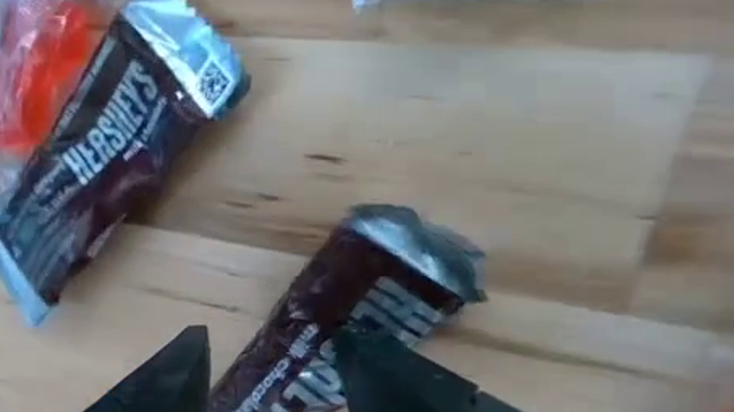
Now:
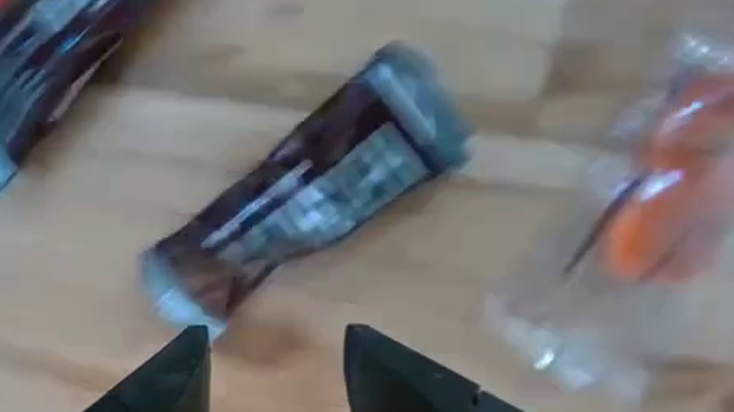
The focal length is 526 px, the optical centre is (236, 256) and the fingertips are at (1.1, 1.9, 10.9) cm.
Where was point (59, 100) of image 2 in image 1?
[91, 242]
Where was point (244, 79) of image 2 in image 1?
[276, 227]
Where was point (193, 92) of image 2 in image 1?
[225, 239]
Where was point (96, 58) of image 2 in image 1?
[123, 208]
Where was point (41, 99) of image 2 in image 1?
[71, 244]
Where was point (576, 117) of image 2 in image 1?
[687, 289]
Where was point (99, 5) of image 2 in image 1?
[124, 160]
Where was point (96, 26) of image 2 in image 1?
[122, 180]
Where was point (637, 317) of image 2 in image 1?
out of view
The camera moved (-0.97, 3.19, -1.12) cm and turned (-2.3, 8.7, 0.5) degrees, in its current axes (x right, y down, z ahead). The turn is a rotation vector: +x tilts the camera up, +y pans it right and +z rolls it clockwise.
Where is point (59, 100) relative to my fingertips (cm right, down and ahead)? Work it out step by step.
Match in image 1: (91, 242)
Lens distortion: small
With the camera's turn undone = (91, 242) rotated by (2.3, -8.7, -0.5) degrees = (0, 221)
Disparity in y = 221 - 100 = 121 px
Pixels from centre = 221 - 256 = -35 px
Depth = (focal length * move down - pixels from centre * move ahead) / disparity = (526 * 3.19 - (-35) * (-1.12)) / 121 = (1677.94 - 39.2) / 121 = 1638.74 / 121 = 13.5 cm
Right of the camera = (x - centre x) * depth / focal length = (59 - 236) * 13.5 / 526 = -4.5 cm
Down from the camera = (y - centre y) * depth / focal length = (100 - 256) * 13.5 / 526 = -4.0 cm
From the fingertips = (right, down, depth) - fingertips = (-4.5, -4.0, 13.5) - (1.1, 1.9, 10.9) = (-5.6, -5.9, 2.6) cm
Between the fingers? no
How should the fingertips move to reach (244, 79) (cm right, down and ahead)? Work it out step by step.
Match in image 1: (276, 227)
Lens distortion: small
With the camera's turn undone = (276, 227) rotated by (2.3, -8.7, -0.5) degrees = (196, 206)
Disparity in y = 206 - 79 = 127 px
Pixels from centre = 206 - 256 = -50 px
Depth = (focal length * move down - pixels from centre * move ahead) / disparity = (526 * 3.19 - (-50) * (-1.12)) / 127 = (1677.94 - 56) / 127 = 1621.94 / 127 = 12.8 cm
Right of the camera = (x - centre x) * depth / focal length = (244 - 236) * 12.8 / 526 = 0.2 cm
Down from the camera = (y - centre y) * depth / focal length = (79 - 256) * 12.8 / 526 = -4.3 cm
From the fingertips = (right, down, depth) - fingertips = (0.2, -4.3, 12.8) - (1.1, 1.9, 10.9) = (-0.9, -6.2, 1.9) cm
Between the fingers? no
